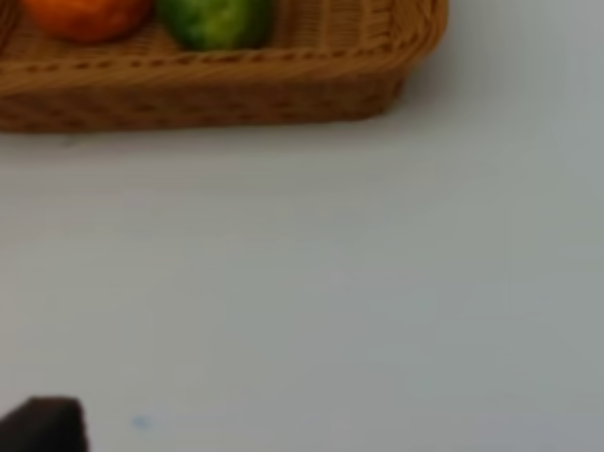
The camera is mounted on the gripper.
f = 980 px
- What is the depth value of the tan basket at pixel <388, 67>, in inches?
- 18.8 inches
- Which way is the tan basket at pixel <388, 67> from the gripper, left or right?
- left
